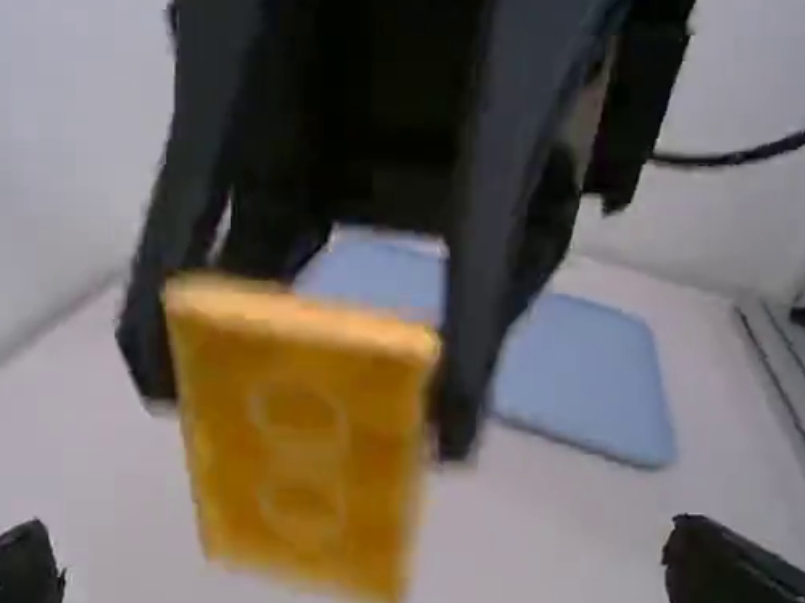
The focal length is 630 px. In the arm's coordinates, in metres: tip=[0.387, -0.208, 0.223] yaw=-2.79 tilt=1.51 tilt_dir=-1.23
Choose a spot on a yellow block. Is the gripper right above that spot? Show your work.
Yellow block: at (300, 440)
Spot straight below the gripper: (363, 553)
Gap right in the picture ≈ -0.011 m
Gap up in the picture ≈ -0.006 m (as if seen from straight overhead; perspective puts the point's pixel above the landing spot)
Picture right, in the arm's axes = (cos(yaw), sin(yaw)) = (cos(-2.79), sin(-2.79)) = (-0.939, -0.344)
Picture up, in the arm's axes = (-sin(yaw), cos(yaw)) = (0.344, -0.939)
Move = gap right · picture right + gap up · picture up = -0.011 · (-0.939, -0.344) + (-0.006) · (0.344, -0.939) = (0.008, 0.009) m
New position = tip + move = (0.387, -0.208) + (0.008, 0.009) = (0.395, -0.199) m
Distance to move = √(0.008² + 0.009²) = 0.012 m
Lined up (within 0.02 m)? 0.012 < 0.02, so yes
